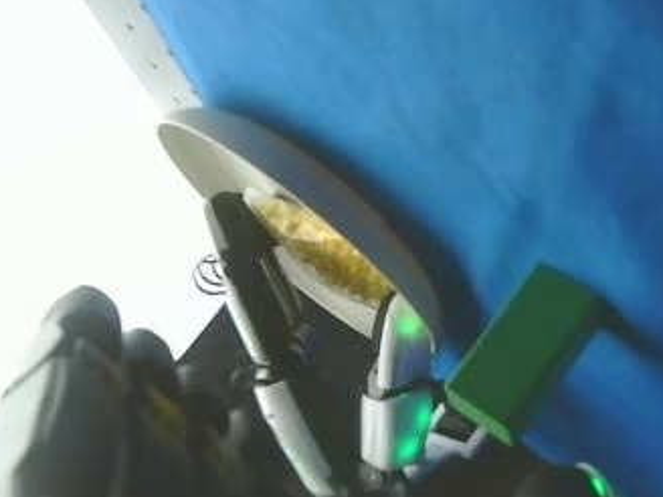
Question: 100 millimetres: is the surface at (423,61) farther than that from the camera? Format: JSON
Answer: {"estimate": true}

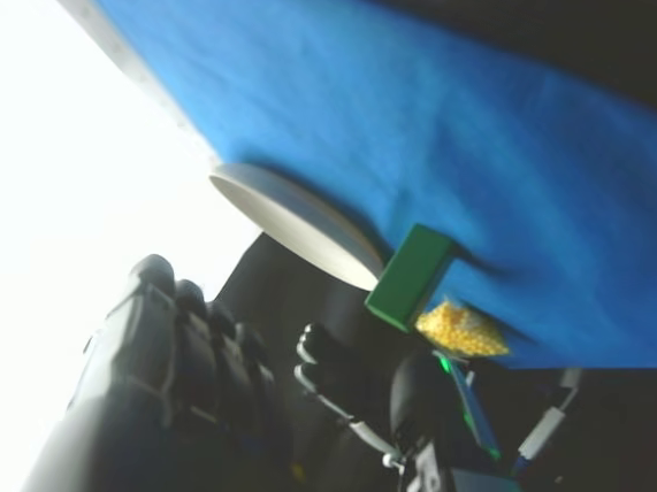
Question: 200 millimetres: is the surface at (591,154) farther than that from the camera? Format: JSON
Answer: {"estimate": false}

